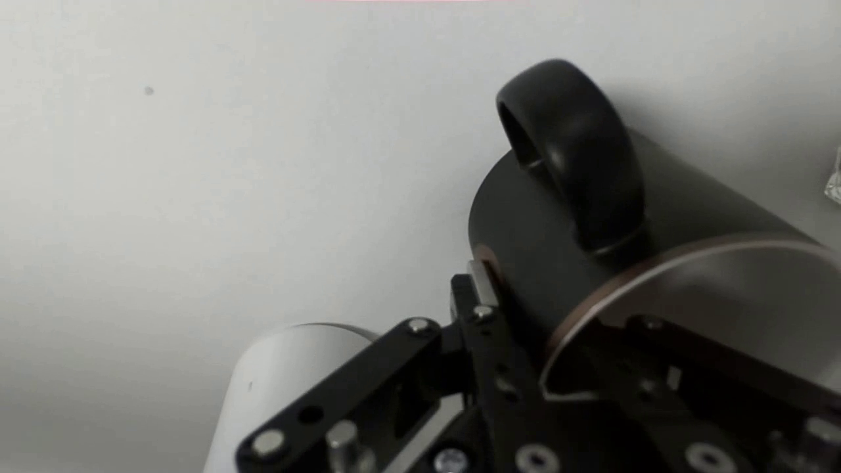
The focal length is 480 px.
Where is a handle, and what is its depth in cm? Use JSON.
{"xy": [562, 122], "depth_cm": 10.5}
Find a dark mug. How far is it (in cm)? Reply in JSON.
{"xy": [614, 237], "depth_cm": 11.4}
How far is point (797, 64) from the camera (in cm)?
18.0
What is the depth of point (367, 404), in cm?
9.4
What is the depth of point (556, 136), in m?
0.105
